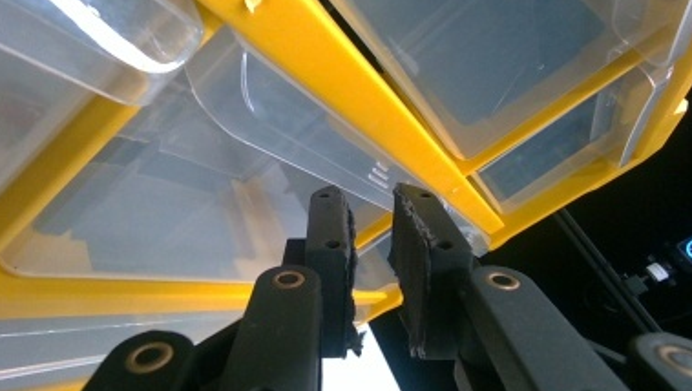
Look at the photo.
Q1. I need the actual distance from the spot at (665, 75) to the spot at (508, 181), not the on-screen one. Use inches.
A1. 3.3 inches.

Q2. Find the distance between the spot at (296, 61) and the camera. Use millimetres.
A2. 69 millimetres.

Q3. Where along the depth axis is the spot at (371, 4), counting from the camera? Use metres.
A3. 0.079 metres.

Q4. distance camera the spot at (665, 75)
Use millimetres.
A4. 145 millimetres.

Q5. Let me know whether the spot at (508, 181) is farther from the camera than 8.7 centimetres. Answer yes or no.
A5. Yes.

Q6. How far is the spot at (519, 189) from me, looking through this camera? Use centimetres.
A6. 23.4 centimetres.

